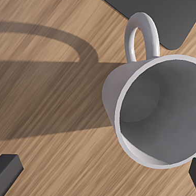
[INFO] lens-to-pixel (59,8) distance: 16.9 cm
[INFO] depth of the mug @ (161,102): 17.8 cm
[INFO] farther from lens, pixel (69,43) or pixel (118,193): pixel (118,193)
